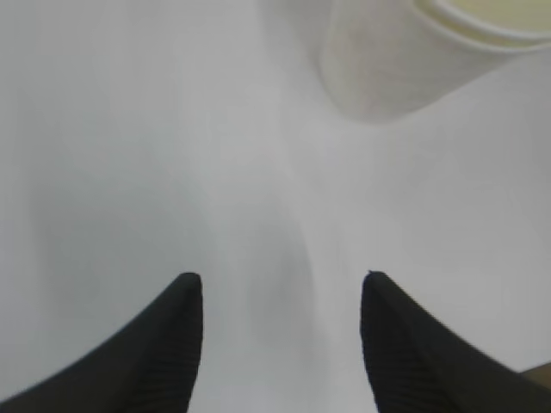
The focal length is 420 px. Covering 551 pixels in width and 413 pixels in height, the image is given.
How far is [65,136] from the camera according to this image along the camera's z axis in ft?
0.549

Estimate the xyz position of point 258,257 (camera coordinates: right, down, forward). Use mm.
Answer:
(-7, 26, 170)

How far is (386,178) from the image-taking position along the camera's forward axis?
0.183m

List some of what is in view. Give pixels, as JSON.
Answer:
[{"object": "cup", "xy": [405, 60]}]

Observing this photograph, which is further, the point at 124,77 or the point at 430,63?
the point at 124,77

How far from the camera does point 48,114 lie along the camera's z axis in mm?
168

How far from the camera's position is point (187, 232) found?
0.168 m

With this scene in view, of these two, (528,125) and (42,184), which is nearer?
(42,184)

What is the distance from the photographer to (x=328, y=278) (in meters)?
0.172

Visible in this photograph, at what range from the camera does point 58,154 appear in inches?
6.54

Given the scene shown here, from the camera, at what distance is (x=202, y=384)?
0.524 feet

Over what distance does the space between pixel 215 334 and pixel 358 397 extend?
2.40 inches

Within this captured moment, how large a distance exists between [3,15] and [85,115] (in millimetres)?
53

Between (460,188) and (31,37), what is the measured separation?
19.0 centimetres

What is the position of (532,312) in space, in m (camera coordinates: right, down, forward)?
(0.109, 0.051, 0.181)

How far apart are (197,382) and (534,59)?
20.8 cm

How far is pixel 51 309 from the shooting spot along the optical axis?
0.514ft

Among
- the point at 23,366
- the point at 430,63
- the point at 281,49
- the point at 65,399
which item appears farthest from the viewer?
the point at 281,49
